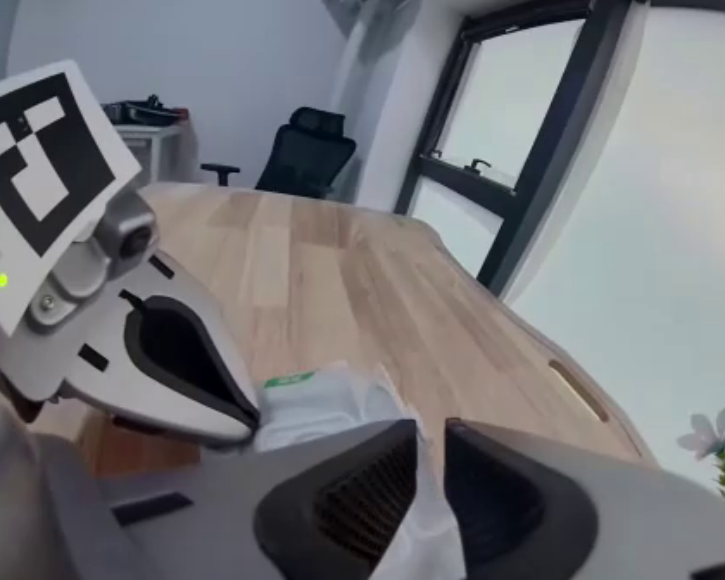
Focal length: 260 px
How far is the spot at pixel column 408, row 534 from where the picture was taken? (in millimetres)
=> Approx. 107 mm
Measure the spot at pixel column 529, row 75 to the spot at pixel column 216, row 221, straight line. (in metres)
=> Approx. 1.172 m
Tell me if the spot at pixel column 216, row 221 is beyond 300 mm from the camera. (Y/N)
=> Y
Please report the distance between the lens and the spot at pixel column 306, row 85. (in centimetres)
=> Approx. 188.4 cm
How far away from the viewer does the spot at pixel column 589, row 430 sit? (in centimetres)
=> Approx. 21.2 cm
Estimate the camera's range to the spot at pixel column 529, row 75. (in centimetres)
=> Approx. 71.7 cm
